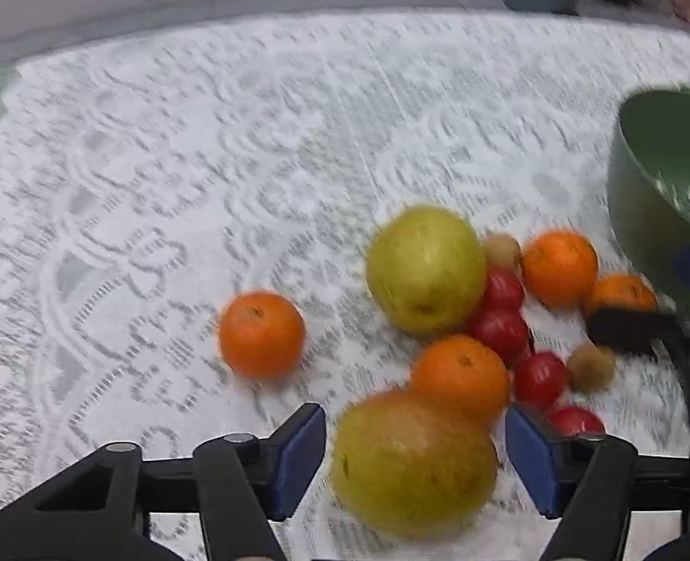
camera depth of the surface at (x=377, y=378) = 276 mm
closer to viewer the green pear at pixel (x=424, y=270) vs the yellow-red mango at pixel (x=415, y=465) = The yellow-red mango
closer to camera (the lone orange at pixel (x=261, y=335) vs the surface at (x=575, y=176)) = The lone orange at pixel (x=261, y=335)
measured distance the green pear at pixel (x=424, y=270) to the yellow-red mango at pixel (x=415, y=465) = 97 mm
depth reading for the surface at (x=489, y=519) = 225 mm
the surface at (x=575, y=176) → the lone orange at pixel (x=261, y=335) length = 274 mm
measured depth of the surface at (x=103, y=210) = 346 mm
more distant of the surface at (x=590, y=415) / the surface at (x=411, y=433) = The surface at (x=590, y=415)
